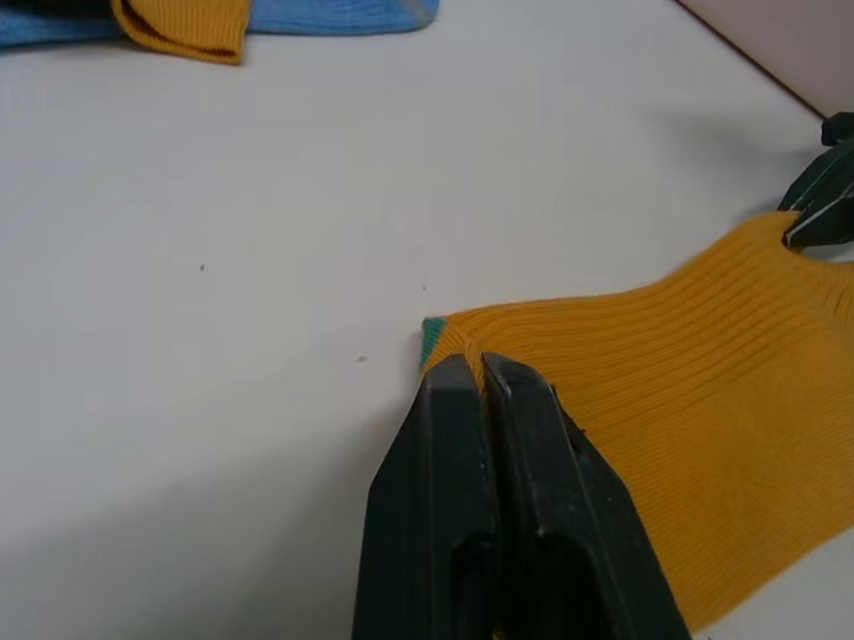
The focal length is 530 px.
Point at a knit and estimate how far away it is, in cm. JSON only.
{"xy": [707, 379], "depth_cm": 12.9}
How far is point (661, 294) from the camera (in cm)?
14.5
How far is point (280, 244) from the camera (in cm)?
13.7
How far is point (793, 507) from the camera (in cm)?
11.3
